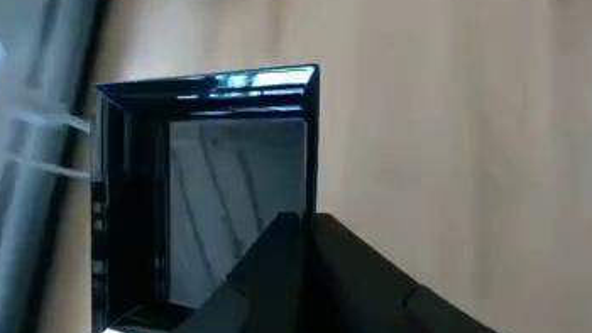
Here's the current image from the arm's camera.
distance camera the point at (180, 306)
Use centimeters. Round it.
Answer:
14 cm from the camera.
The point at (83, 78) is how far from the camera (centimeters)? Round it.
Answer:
It's about 36 cm away.
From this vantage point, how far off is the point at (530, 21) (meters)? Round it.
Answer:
Close to 0.24 m.
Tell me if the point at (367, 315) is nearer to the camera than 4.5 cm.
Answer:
no
